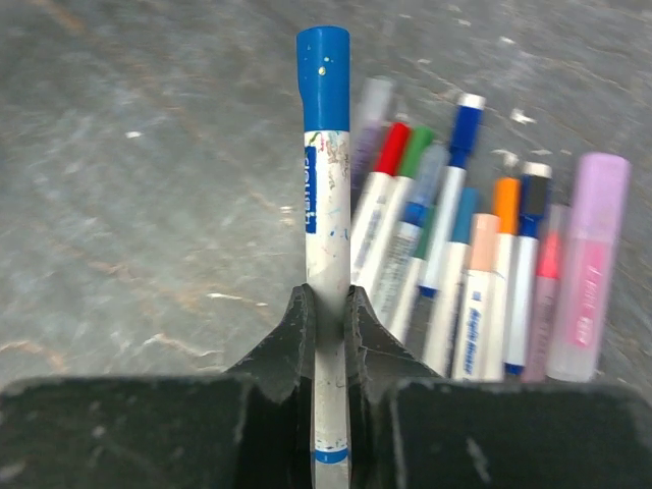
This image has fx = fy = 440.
What width must the gripper clear to close on the lilac cap at pixel (602, 168)? Answer in centimeters. Use a full sentence.
The breadth of the lilac cap at pixel (602, 168) is about 2.5 cm.
Compute the depth of the blue cap at pixel (320, 41) in camera coordinates. Answer in centimeters. Use a full sentence.
The blue cap at pixel (320, 41) sits 12.8 cm from the camera.
how long the lilac cap at pixel (602, 168) is? Answer in centimeters. Use a full sentence.
At full length, the lilac cap at pixel (602, 168) measures close to 4.4 cm.
Distance, the lilac cap at pixel (602, 168) to the blue cap at pixel (320, 41)? Answer in centimeters. Use a full sentence.
The 3D distance between the lilac cap at pixel (602, 168) and the blue cap at pixel (320, 41) comes to 16.9 cm.
